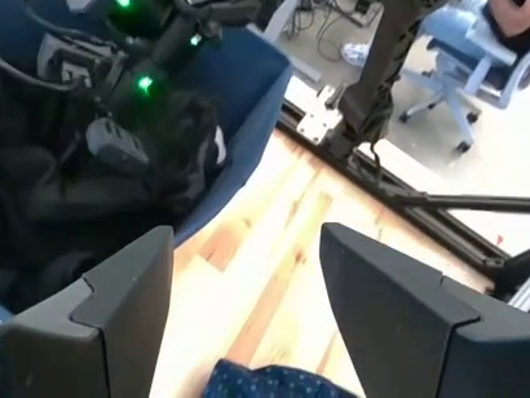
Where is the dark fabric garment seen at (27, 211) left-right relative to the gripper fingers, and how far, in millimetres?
165 mm to the left

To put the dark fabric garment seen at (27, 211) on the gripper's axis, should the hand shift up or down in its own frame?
down

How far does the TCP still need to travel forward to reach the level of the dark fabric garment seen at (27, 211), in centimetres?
23.2 cm

